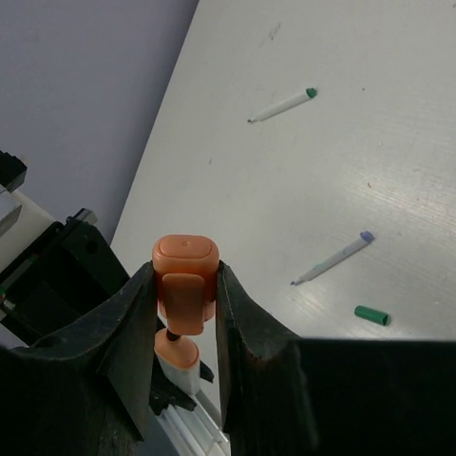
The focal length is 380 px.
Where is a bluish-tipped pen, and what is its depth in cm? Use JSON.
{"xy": [367, 237], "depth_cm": 39.6}
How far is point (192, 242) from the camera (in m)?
0.14
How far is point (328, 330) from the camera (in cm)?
41.9
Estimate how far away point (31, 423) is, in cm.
4.6
